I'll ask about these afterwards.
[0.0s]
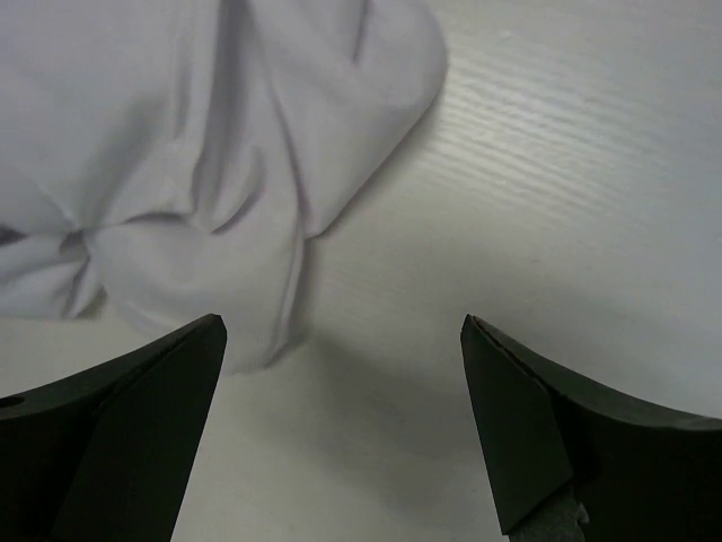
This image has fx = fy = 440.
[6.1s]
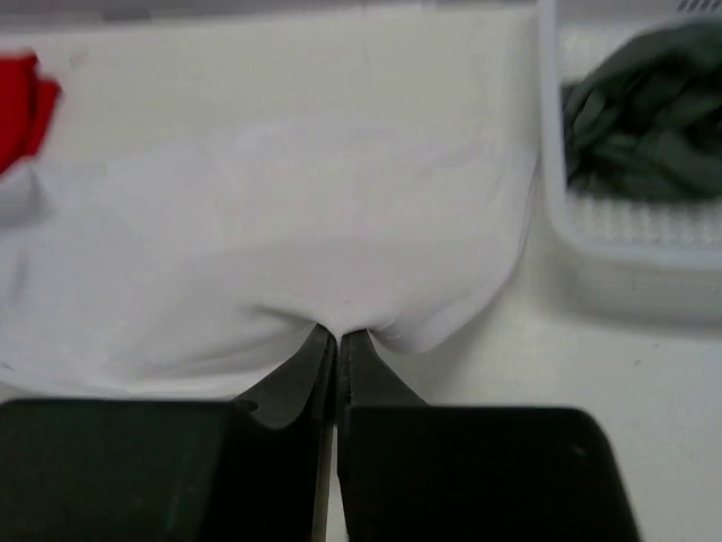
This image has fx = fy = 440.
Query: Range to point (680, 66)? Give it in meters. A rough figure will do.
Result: About 0.31 m.
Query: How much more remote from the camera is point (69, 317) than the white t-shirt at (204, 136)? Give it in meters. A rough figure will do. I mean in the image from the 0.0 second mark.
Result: Roughly 0.08 m.
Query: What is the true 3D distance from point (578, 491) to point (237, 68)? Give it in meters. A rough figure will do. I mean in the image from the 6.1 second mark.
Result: Around 0.58 m, point to point.
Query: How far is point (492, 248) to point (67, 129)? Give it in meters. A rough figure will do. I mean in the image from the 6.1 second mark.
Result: approx 0.52 m
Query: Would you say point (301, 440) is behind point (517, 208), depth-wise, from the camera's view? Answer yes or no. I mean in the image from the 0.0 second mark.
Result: Yes
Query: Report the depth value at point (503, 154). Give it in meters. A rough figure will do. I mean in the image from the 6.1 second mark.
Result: Depth: 0.43 m.
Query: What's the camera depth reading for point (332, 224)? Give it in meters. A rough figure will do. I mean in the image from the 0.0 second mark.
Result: That's 0.21 m.
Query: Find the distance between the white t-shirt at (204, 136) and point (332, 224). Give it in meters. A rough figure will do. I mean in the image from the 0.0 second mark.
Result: Straight line: 0.07 m.
